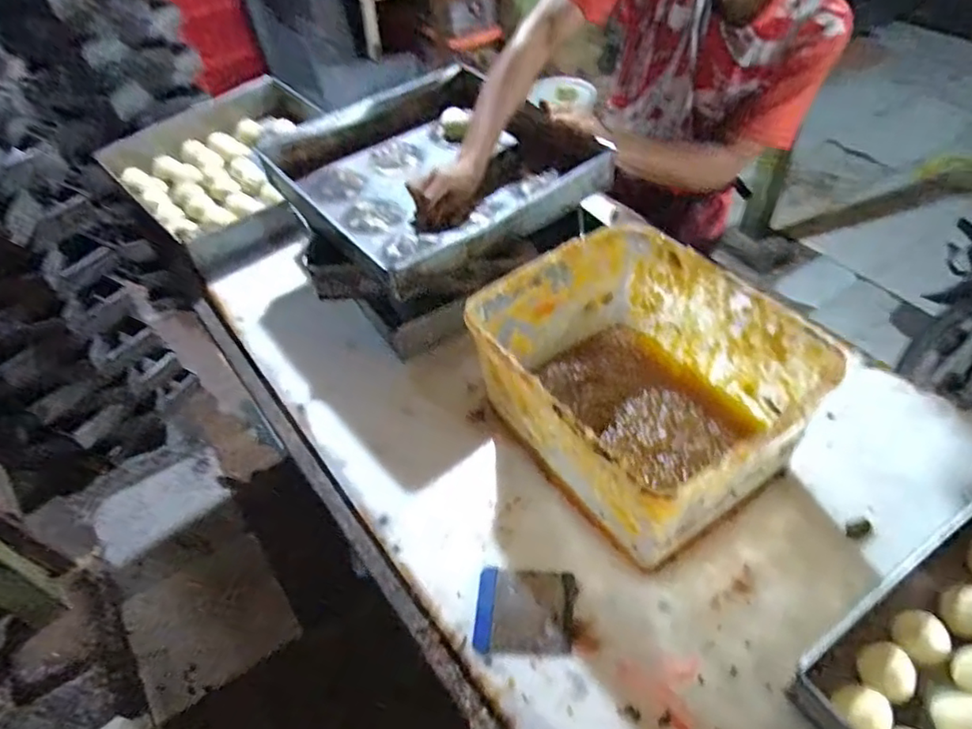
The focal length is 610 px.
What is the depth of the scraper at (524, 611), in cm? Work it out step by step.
Edges: (475, 610), (574, 610)
Physical size ≈ 11.4 cm
Size in the image = 574 − 475 = 99 px
Depth = focal length × physical size ÷ size in the image = 610 × 11.4 ÷ 99 = 70.2 cm
